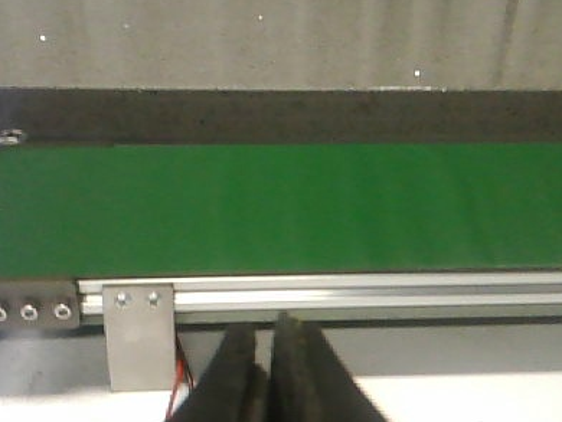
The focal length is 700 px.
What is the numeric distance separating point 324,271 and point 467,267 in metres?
0.072

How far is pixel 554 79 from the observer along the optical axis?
20.91 inches

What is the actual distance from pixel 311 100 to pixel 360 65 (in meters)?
0.068

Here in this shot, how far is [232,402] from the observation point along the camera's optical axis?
92 millimetres

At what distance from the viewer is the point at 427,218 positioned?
397 millimetres

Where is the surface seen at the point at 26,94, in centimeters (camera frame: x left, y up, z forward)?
(17.4, 8.0, 48.5)

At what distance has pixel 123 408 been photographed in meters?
0.356

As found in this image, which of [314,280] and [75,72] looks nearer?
[314,280]

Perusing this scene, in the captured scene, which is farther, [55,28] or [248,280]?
[55,28]

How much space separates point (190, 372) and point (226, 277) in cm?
6.6

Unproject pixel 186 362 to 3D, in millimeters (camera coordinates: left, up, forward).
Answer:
(50, -81, 377)

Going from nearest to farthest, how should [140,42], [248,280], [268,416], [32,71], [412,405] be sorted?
[268,416]
[248,280]
[412,405]
[32,71]
[140,42]

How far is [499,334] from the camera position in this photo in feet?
1.375

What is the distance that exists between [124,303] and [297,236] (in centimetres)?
9.7

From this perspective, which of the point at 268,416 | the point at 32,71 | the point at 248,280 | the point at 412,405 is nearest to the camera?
the point at 268,416

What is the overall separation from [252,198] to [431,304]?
120 mm

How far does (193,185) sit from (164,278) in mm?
98

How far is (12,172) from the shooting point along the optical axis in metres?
0.428

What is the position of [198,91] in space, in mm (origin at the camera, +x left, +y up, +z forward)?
(58, 84, 495)

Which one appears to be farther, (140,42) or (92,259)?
(140,42)

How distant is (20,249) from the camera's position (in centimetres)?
35.6

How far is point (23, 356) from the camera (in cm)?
38.5

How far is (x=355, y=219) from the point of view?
1.290ft
